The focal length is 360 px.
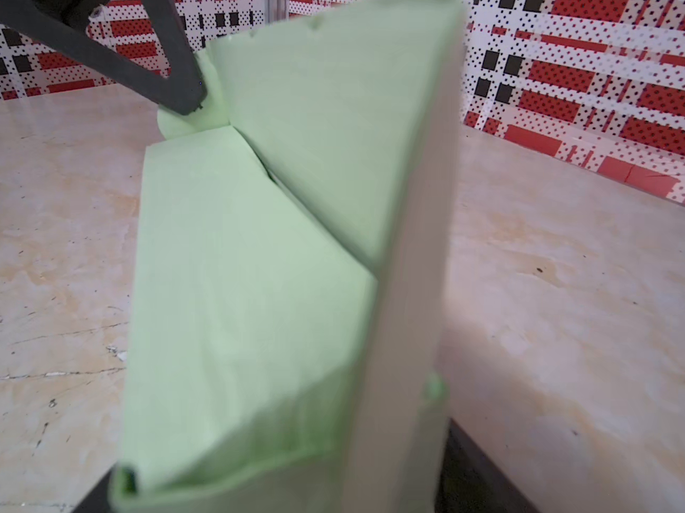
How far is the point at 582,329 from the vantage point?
0.239m

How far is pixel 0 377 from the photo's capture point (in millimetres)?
163

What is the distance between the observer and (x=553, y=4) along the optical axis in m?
0.427

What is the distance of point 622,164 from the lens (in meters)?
0.447

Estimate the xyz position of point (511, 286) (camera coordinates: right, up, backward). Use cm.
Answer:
(11.3, -1.8, -26.1)

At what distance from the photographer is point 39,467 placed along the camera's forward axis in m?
0.140

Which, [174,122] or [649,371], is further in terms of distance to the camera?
[649,371]

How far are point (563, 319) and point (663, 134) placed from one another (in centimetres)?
30.9

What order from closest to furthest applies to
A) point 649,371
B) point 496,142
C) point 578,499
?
point 578,499
point 649,371
point 496,142

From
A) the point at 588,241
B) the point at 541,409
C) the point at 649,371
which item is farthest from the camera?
the point at 588,241

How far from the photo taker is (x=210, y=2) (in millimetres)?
603

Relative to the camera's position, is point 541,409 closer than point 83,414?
No

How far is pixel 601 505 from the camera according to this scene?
166 millimetres

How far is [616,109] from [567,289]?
0.286 metres

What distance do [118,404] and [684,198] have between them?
1.781ft

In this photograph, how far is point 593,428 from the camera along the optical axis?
191 mm

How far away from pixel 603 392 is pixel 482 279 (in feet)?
0.276

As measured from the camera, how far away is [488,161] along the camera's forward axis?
0.406 metres

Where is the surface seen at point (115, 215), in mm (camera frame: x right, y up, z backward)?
(-187, 32, -269)

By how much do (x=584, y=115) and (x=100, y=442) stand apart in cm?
54.9

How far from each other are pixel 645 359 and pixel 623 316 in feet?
0.103

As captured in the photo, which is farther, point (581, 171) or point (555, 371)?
point (581, 171)

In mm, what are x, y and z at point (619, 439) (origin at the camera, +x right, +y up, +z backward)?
(127, -79, -189)
